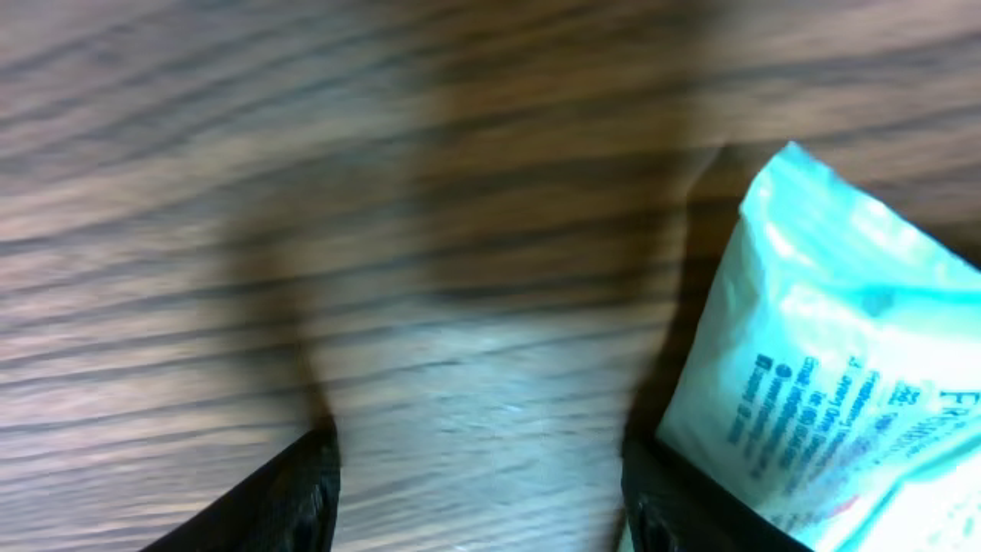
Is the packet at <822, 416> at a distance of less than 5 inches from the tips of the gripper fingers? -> Yes.
